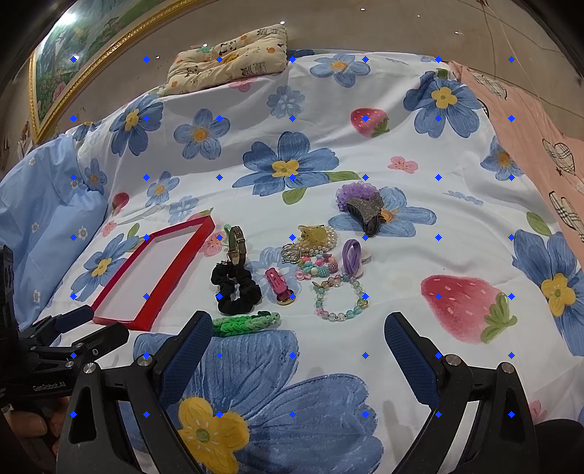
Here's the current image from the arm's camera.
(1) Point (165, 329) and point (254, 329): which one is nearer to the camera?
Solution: point (254, 329)
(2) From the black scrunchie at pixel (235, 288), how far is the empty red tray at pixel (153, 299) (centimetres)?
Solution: about 13.0cm
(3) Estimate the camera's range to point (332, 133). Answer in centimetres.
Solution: about 58.2cm
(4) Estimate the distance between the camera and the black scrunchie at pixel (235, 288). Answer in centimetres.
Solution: about 28.5cm
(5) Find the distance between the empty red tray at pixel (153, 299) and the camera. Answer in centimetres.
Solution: about 27.4cm
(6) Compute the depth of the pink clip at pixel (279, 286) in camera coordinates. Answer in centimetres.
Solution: about 26.9cm
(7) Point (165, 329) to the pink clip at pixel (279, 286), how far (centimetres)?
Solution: about 16.8cm
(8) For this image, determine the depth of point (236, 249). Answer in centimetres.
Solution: about 31.7cm
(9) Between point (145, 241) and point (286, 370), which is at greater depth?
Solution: point (145, 241)
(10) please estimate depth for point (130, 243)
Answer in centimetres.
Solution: about 51.2cm
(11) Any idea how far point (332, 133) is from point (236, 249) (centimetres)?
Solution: about 46.8cm
